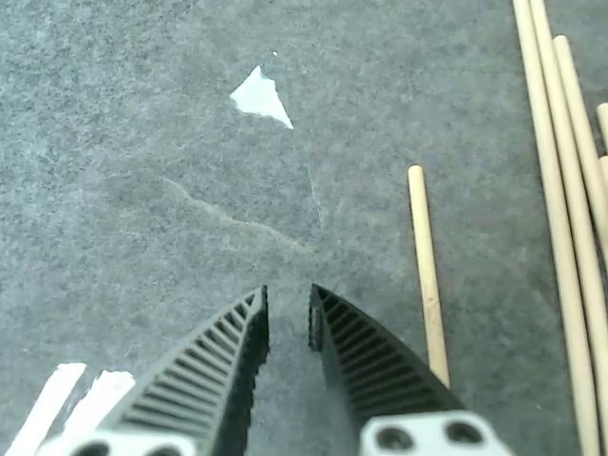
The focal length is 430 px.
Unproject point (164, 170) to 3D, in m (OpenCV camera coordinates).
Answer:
(-0.053, -0.023, 0.165)

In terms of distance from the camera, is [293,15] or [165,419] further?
[293,15]

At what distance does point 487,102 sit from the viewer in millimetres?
168

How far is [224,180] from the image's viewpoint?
0.163 metres

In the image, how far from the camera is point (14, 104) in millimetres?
175

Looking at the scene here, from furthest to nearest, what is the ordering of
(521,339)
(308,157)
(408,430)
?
(308,157) → (521,339) → (408,430)

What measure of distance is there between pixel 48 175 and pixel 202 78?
7.1cm

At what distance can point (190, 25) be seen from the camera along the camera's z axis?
18.3cm

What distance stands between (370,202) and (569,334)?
0.078m

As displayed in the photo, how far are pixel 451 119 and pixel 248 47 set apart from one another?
8.8cm

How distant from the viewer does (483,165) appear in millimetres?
161

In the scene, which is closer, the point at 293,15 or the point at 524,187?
the point at 524,187

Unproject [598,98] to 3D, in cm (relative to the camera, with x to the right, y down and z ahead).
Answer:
(11.5, -5.1, 16.7)

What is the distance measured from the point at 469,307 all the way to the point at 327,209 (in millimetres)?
60

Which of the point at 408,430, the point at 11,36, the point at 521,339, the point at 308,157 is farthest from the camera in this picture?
the point at 11,36

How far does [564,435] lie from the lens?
0.135 meters

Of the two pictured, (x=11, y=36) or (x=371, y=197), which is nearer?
(x=371, y=197)

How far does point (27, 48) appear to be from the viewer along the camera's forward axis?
0.183m

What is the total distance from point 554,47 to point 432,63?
0.048 m

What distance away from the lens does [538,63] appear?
0.170m

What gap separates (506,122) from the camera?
16.5 cm

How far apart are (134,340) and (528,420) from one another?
0.132 meters

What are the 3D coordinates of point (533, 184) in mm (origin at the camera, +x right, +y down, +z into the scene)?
(85, -16, 158)
